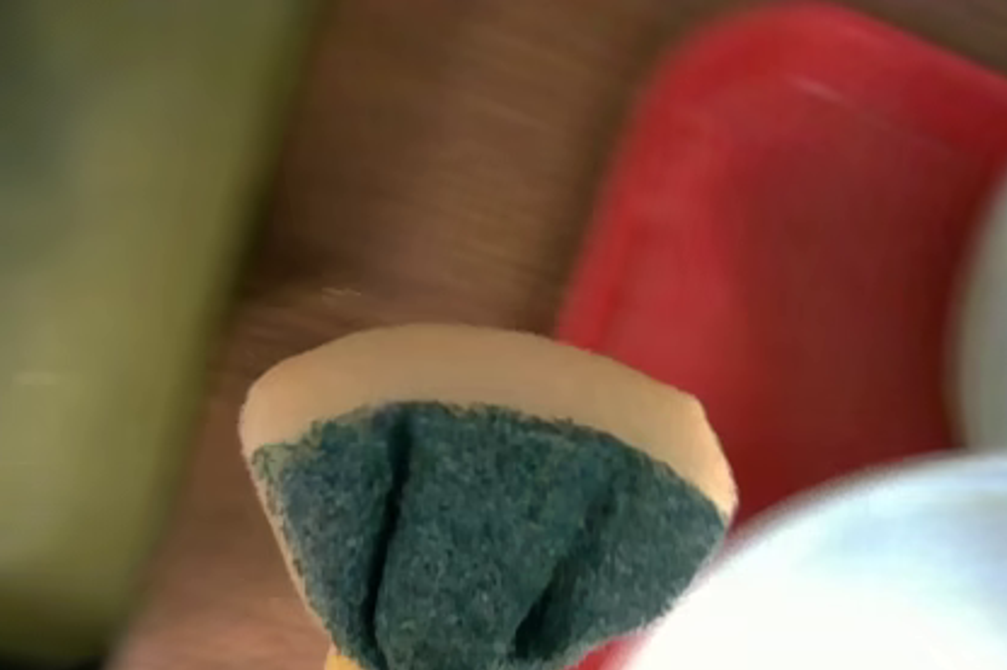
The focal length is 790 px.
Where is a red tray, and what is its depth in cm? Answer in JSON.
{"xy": [821, 143], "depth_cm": 23.0}
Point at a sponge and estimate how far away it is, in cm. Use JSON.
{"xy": [495, 482], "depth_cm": 7.9}
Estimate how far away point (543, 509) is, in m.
0.080
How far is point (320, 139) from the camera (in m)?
0.217
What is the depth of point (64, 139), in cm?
20.6
